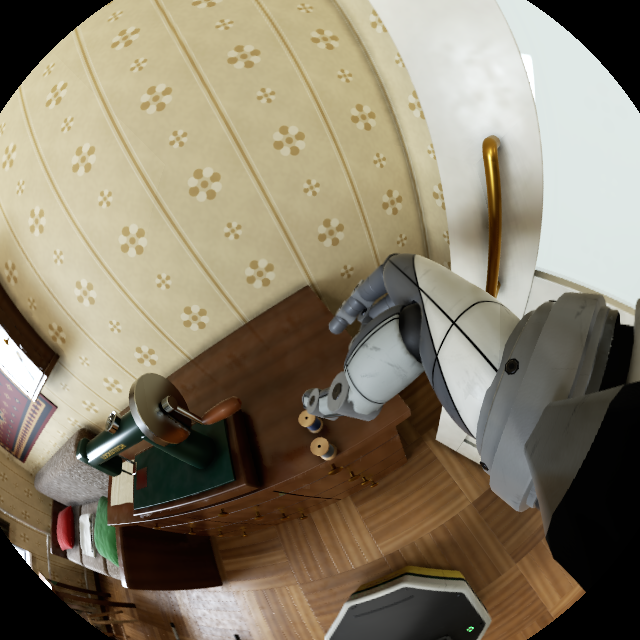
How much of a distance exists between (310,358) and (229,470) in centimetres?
30.4

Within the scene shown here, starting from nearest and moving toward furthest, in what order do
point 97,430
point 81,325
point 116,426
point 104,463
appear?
1. point 116,426
2. point 104,463
3. point 81,325
4. point 97,430

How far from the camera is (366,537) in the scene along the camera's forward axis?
0.665 meters

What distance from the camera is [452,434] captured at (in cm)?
68.7

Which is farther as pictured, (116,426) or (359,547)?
(359,547)

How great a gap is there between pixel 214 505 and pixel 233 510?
0.196 metres

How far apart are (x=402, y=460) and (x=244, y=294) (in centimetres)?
82.9

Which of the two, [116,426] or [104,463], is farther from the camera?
[104,463]

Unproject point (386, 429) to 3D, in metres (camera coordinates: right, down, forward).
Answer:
(0.117, 0.192, 0.360)

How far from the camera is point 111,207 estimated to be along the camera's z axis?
1.272 ft

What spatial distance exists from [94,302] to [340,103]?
98.1 centimetres

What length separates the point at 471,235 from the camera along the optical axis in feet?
0.734

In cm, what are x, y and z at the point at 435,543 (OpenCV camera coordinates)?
(47.5, 91.8, 53.2)

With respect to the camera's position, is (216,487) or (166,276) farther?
(166,276)

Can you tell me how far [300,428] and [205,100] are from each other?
2.700 ft

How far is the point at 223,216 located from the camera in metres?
0.550

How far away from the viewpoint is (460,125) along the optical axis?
0.448 ft

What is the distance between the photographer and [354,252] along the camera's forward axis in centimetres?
76.8

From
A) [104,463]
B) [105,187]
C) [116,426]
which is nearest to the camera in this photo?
[116,426]

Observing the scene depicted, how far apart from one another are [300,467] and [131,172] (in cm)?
79.9

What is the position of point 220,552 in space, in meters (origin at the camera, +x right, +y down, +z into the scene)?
(-0.563, 1.314, 0.726)

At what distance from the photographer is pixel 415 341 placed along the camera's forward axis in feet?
0.259

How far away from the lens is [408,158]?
62.9 cm
